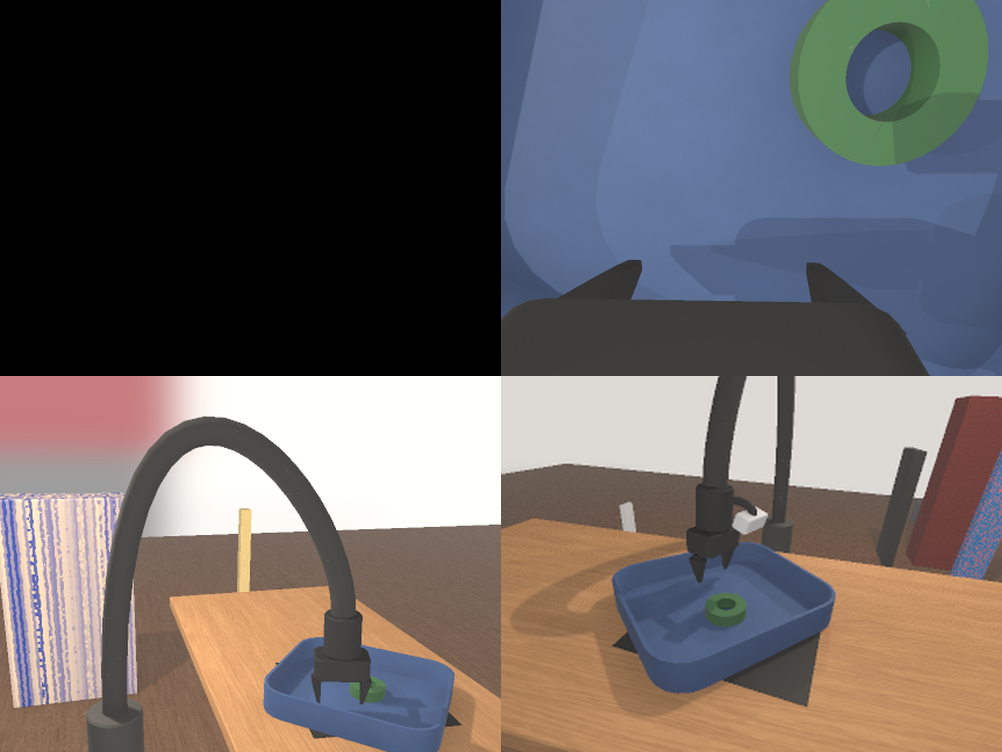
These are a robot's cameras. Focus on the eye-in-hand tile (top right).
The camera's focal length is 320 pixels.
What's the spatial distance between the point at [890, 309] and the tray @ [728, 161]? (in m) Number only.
0.113
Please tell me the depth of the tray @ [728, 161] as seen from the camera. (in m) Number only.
0.134
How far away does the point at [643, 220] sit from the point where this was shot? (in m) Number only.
0.142
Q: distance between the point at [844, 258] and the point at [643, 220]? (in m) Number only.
0.095
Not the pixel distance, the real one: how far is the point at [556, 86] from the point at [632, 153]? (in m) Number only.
0.037
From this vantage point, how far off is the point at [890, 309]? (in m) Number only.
0.164
